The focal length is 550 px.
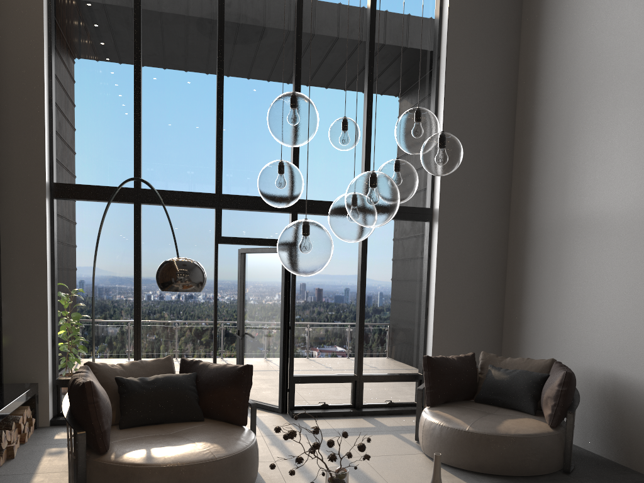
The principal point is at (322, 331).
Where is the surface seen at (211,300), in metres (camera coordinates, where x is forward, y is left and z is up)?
(6.27, 1.26, 0.34)

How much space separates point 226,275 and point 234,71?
56.9 feet

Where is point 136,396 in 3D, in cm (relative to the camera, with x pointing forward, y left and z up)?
(428, 145, -51)

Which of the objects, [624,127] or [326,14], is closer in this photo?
[624,127]

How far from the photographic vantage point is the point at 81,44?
18.7ft

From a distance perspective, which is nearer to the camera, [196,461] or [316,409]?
[196,461]

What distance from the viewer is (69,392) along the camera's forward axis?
12.5 feet

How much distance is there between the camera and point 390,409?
6692 millimetres

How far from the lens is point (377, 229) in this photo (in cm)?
667

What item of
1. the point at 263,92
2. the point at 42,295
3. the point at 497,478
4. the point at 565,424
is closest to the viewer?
the point at 497,478

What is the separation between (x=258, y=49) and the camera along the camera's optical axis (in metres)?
6.14

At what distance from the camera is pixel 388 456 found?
5.06 metres

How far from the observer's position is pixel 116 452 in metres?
3.71

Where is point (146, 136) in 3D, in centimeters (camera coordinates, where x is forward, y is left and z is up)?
(594, 190, 210)

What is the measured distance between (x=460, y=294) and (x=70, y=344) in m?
4.52

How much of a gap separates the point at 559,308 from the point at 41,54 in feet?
19.2

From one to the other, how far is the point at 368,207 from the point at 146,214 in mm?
4353

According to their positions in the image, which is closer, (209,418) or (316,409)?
(209,418)

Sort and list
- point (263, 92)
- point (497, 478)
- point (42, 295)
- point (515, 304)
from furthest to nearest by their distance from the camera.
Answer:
point (515, 304) > point (263, 92) > point (42, 295) > point (497, 478)

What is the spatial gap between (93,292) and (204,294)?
145 centimetres

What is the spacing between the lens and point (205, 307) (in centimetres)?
626

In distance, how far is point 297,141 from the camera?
8.22 feet

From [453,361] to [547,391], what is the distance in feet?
3.31
